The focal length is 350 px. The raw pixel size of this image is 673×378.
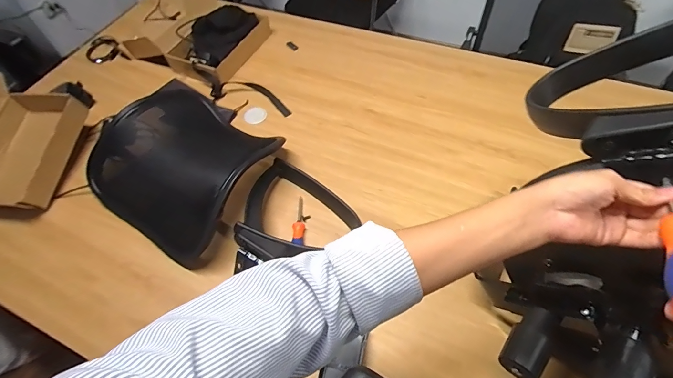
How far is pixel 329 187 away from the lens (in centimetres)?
89.1

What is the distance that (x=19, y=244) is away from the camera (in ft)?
3.07

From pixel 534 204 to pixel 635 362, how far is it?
0.921 ft

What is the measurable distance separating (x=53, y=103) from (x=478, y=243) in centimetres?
121.1

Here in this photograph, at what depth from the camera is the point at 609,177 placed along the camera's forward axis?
32.7 centimetres

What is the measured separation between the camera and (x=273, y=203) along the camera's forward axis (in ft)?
2.97

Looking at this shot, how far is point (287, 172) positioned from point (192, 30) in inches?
27.69

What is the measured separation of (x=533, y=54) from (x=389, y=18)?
1.28m

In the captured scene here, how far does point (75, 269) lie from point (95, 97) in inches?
21.70

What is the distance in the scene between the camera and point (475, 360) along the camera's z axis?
66.6cm

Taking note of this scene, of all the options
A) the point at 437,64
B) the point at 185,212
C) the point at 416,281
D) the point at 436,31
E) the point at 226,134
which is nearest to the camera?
the point at 416,281

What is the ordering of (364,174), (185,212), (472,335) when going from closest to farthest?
(472,335), (185,212), (364,174)

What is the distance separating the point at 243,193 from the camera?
0.87 m

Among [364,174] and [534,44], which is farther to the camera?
[534,44]

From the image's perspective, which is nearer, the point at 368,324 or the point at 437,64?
the point at 368,324

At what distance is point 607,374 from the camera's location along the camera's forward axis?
0.43 meters

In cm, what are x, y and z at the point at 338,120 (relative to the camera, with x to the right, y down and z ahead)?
(0.6, -20.3, 103.8)

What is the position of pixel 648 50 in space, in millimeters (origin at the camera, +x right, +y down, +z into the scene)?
(448, -199, 505)

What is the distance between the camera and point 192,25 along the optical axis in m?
1.22

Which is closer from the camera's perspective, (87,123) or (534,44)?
(87,123)

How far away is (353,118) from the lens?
1.04 metres

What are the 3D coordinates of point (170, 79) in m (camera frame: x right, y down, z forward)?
(-0.572, -0.380, 1.216)

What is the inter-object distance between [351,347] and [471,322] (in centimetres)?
24.1
